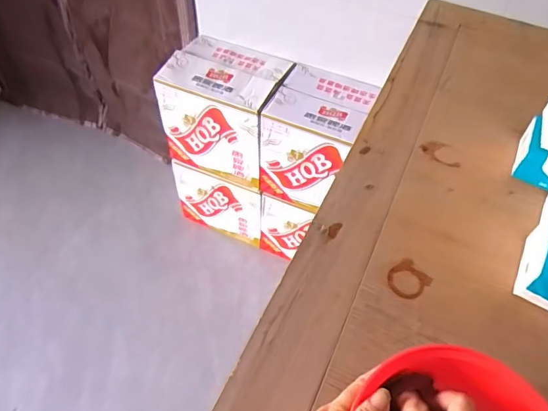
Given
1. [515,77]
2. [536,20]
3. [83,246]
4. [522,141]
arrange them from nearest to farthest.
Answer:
[522,141]
[515,77]
[536,20]
[83,246]

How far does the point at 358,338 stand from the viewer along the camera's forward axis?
1.515 ft

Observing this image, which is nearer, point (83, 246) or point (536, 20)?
point (536, 20)

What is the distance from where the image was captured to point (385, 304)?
0.48 metres

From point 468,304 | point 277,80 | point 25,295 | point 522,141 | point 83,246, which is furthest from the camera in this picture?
point 83,246

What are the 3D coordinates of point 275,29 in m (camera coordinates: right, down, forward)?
(0.003, -0.473, 1.175)

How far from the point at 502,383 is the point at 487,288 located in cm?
16.2

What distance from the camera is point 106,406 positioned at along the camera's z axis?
1.23 m

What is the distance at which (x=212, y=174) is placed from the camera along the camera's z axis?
1350mm

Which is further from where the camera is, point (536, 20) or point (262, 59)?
point (262, 59)

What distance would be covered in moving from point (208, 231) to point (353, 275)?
108.8 cm

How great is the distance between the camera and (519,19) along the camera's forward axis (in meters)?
0.85

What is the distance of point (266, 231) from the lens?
1.43 meters

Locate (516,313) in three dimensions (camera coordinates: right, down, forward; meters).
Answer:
(0.265, 0.118, 0.488)

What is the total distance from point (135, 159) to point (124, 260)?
19.41 inches

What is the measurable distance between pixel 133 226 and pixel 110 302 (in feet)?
0.92

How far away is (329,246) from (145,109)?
1.36m

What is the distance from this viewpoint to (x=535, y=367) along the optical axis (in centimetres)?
45.2

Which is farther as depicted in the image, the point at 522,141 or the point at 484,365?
the point at 522,141

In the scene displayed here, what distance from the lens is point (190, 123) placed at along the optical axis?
1.21 m

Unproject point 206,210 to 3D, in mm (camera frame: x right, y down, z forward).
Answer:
(-226, 16, 1495)

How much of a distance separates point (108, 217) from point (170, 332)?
1.721 ft

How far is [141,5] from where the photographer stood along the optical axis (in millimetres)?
1335
